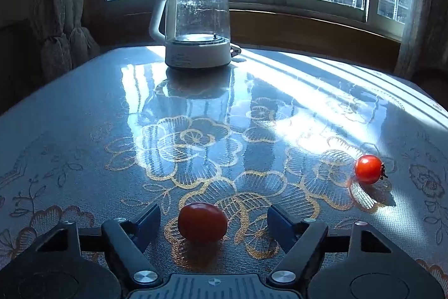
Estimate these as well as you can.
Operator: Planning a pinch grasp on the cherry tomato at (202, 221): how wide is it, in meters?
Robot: Best guess: 0.030m.
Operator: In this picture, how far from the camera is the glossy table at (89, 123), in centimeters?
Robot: About 26.6cm from the camera.
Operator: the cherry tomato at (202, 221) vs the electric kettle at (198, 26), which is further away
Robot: The electric kettle, by depth.
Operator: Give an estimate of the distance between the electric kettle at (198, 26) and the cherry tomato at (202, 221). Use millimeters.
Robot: About 379mm.
